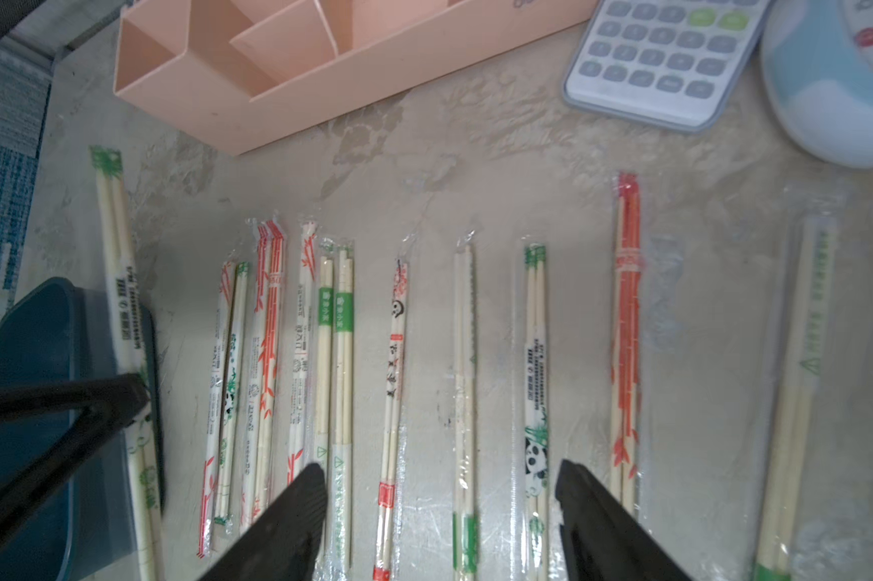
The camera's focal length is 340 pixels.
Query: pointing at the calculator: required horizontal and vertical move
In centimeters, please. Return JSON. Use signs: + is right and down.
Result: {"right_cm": 11.6, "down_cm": -11.7}
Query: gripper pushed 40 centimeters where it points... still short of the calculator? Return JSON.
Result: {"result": false}
